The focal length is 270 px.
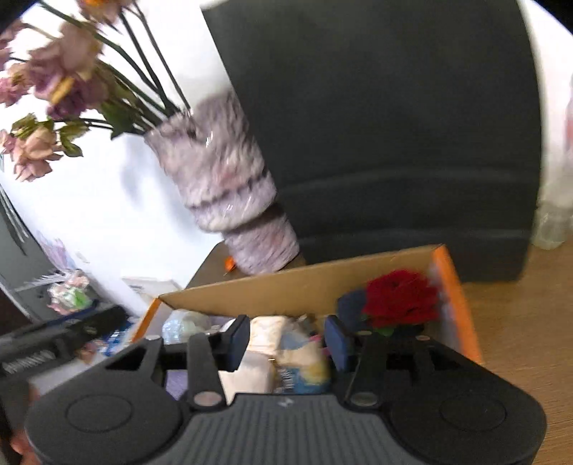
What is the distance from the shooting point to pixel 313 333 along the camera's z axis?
9.74 inches

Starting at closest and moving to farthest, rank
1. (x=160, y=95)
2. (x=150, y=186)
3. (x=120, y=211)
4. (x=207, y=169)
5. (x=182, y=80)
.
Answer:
1. (x=160, y=95)
2. (x=207, y=169)
3. (x=182, y=80)
4. (x=150, y=186)
5. (x=120, y=211)

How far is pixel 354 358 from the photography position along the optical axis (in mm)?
86

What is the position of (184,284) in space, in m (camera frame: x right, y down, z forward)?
(-0.321, 0.085, 0.783)

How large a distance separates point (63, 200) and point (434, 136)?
3.804 ft

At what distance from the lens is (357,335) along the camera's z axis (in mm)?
97

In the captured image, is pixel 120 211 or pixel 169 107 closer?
pixel 169 107

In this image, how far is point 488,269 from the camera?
21.3cm

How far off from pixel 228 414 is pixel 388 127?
209mm

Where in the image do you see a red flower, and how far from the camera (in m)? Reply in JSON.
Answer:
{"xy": [401, 300], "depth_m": 0.175}

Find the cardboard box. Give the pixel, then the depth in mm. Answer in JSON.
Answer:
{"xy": [286, 289], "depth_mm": 257}

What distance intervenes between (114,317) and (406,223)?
0.255m

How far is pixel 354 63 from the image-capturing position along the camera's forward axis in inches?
6.11

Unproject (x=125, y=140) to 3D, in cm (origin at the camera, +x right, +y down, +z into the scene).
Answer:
(-33.5, -23.9, 43.3)

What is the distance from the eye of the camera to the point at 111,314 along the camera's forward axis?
15.0 centimetres

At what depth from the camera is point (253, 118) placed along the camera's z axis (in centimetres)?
21.4

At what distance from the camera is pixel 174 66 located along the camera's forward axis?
0.278m

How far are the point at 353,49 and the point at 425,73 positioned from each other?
0.181ft

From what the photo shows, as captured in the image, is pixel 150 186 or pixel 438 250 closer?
pixel 438 250
